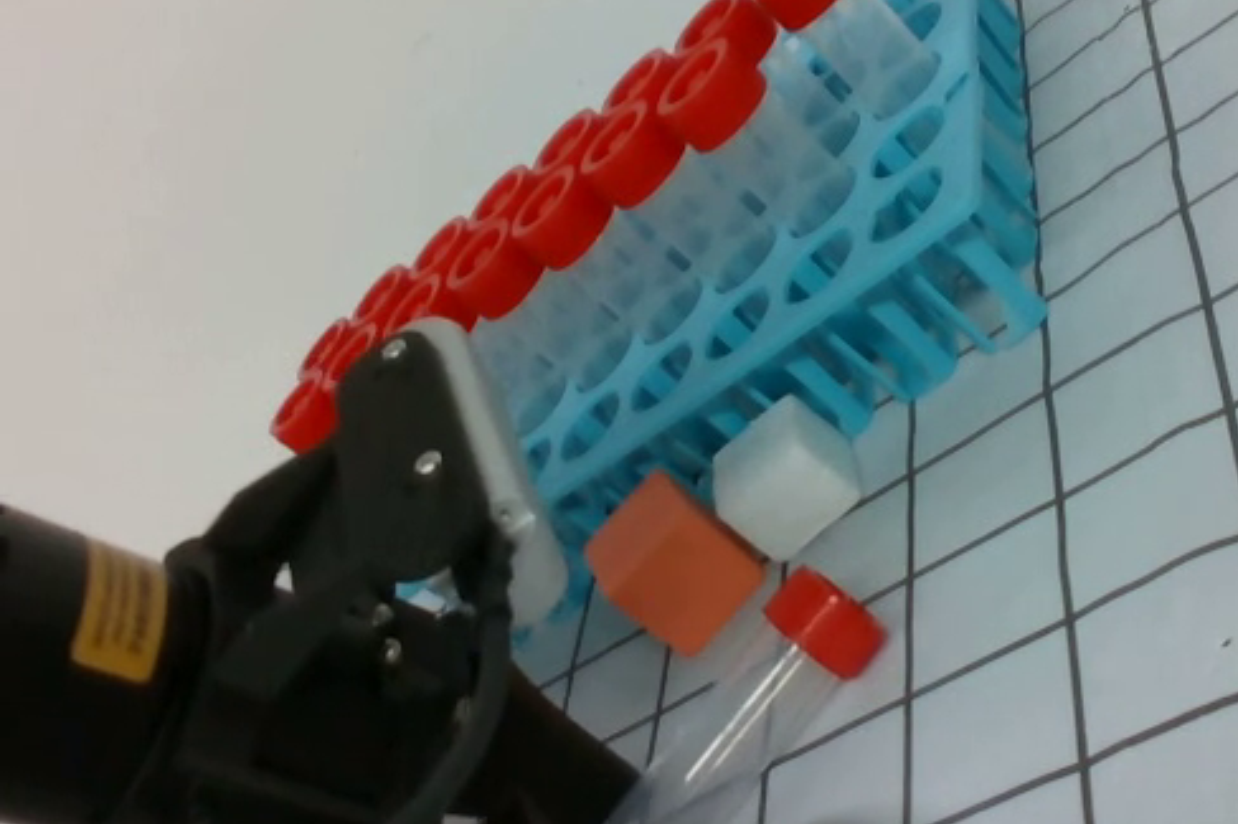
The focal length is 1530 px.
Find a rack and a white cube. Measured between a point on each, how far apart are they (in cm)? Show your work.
Rack: at (889, 234), depth ≈ 43.8 cm
White cube: at (785, 488), depth ≈ 44.0 cm
Difference across the image ≈ 7.9 cm
Depth difference = 44.0 − 43.8 = 0.2 cm
Straight-line distance = √(difference across the image² + depth difference²) = √(7.9² + 0.2²) = 7.9 cm
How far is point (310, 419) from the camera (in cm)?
53.3
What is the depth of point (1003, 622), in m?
0.37
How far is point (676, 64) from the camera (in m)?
0.47
